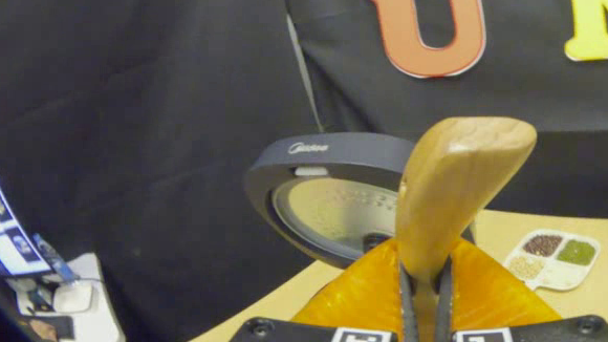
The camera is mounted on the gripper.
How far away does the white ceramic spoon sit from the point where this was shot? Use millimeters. I don't see a white ceramic spoon.
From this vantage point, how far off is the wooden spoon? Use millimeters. About 86mm.
